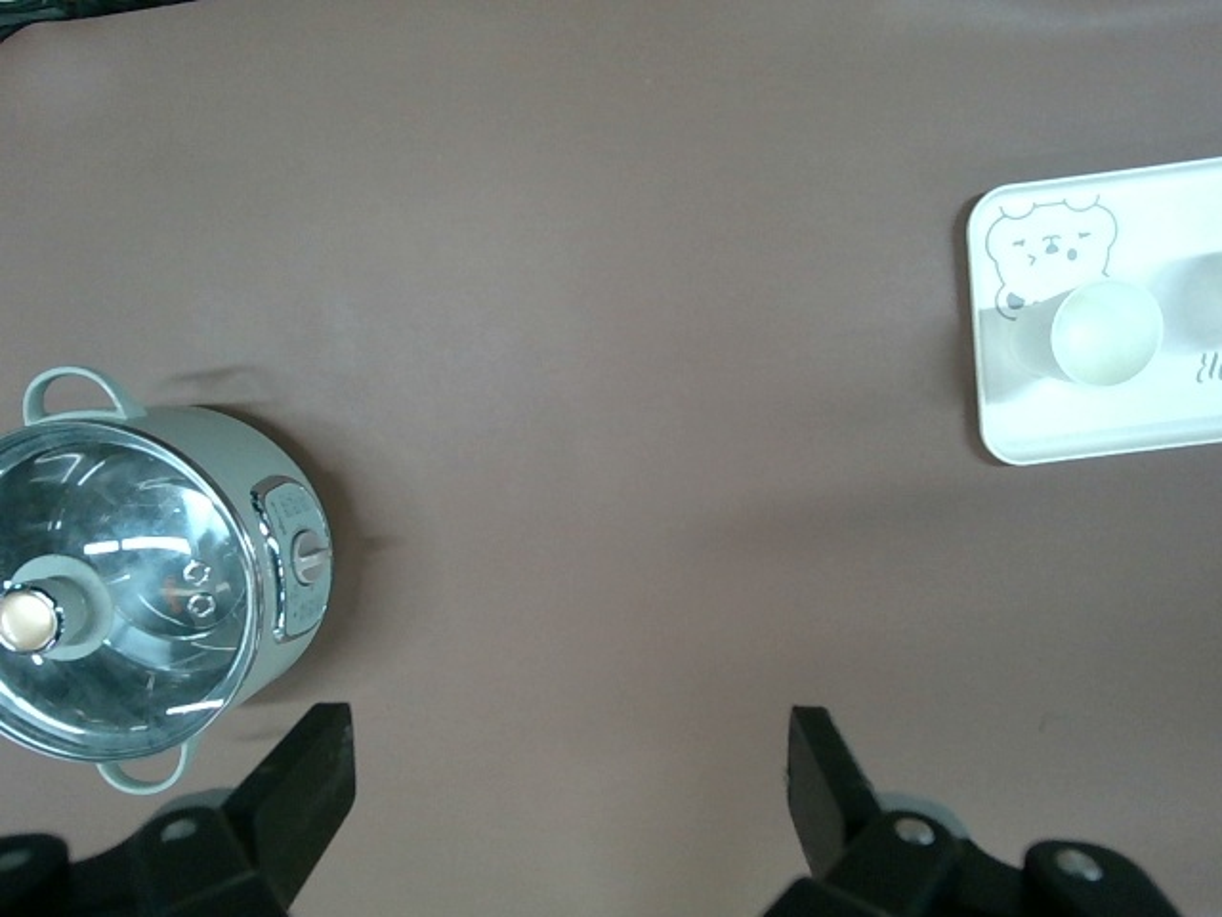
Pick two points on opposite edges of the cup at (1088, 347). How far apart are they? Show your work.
Physical size ≈ 7.2 cm
Opposite edges: (1088, 283), (1088, 384)
Size in pixels = 384 - 283 = 101 px
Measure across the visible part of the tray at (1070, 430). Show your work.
Physical size ≈ 22.2 cm
Opposite edges: (1092, 175), (1110, 453)
Size in pixels = sqrt((1110 - 1092)^2 + (453 - 175)^2) = 279 px
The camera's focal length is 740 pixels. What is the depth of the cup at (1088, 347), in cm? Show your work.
Depth = focal length * physical size / size in pixels = 740 * 7.2 / 101 = 52.8 cm
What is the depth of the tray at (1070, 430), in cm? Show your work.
Depth = focal length * physical size / size in pixels = 740 * 22.2 / 279 = 58.9 cm
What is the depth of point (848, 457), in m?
0.613
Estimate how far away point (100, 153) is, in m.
0.603
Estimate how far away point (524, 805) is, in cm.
65.8
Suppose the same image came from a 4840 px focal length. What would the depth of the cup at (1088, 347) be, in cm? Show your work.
Depth = focal length * physical size / size in pixels = 4840 * 7.2 / 101 = 345.0 cm
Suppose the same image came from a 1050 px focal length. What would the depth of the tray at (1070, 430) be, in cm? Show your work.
Depth = focal length * physical size / size in pixels = 1050 * 22.2 / 279 = 83.5 cm
